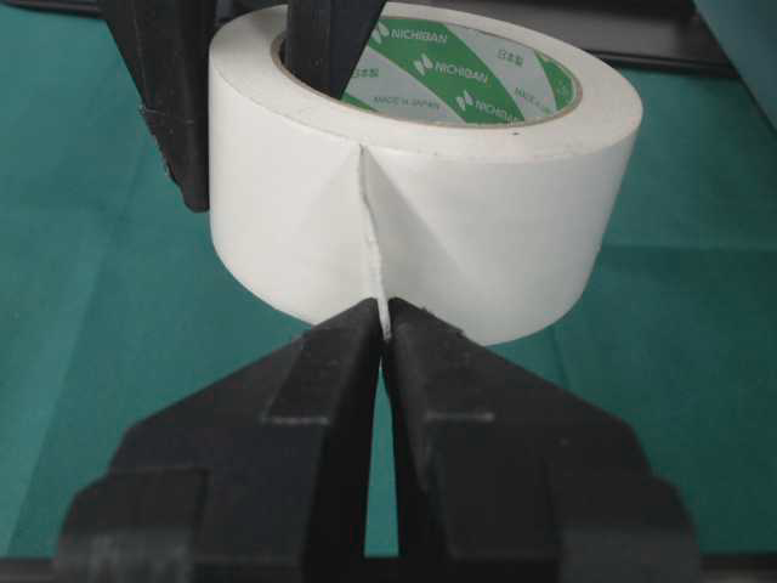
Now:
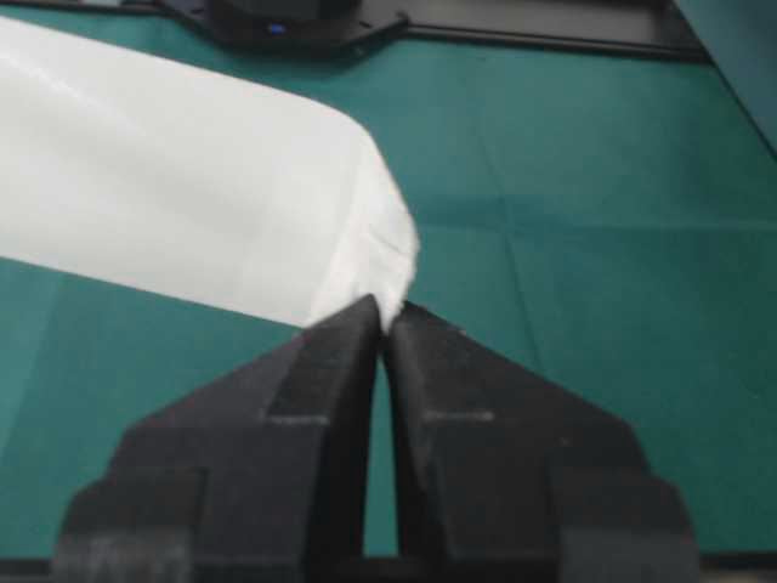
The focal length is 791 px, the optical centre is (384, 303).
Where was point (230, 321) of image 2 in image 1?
hidden
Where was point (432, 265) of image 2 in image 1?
hidden
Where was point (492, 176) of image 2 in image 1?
hidden
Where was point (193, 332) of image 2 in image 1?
hidden
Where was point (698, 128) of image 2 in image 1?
[725, 144]
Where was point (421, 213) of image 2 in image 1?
hidden
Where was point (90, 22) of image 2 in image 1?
hidden
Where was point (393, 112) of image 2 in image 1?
hidden
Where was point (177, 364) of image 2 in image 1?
hidden
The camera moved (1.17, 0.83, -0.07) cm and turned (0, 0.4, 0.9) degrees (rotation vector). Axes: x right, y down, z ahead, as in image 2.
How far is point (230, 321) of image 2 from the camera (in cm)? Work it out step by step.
In image 1: hidden, so can't triangulate
Depth ≈ 37.5 cm
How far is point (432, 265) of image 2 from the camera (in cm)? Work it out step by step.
In image 1: hidden, so can't triangulate
Depth ≈ 41.8 cm
